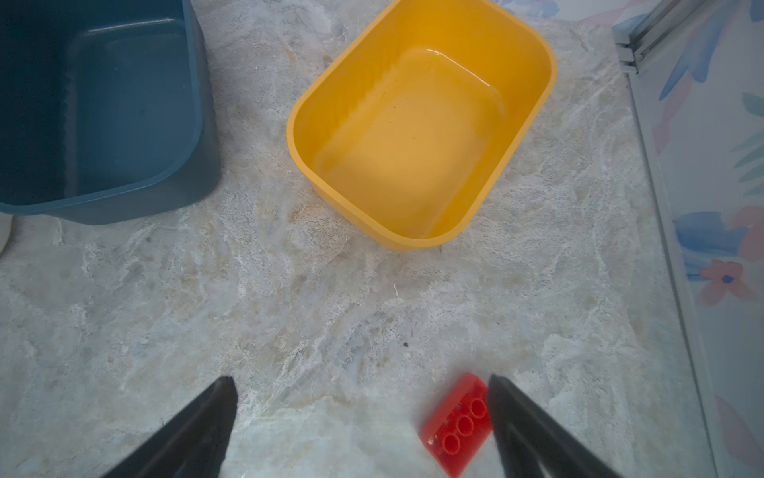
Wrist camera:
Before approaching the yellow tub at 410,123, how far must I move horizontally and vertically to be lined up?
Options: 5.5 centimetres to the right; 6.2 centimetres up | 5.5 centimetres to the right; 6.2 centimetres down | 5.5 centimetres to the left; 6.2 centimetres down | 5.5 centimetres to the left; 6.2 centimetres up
5.5 centimetres to the right; 6.2 centimetres up
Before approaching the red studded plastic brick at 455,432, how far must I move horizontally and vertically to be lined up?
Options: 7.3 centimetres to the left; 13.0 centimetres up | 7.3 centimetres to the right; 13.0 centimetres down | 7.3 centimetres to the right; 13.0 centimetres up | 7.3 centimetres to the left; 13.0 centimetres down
7.3 centimetres to the right; 13.0 centimetres down
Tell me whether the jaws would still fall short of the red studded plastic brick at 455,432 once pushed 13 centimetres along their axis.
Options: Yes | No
No
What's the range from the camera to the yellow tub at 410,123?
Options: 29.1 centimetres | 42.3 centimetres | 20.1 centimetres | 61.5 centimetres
29.1 centimetres
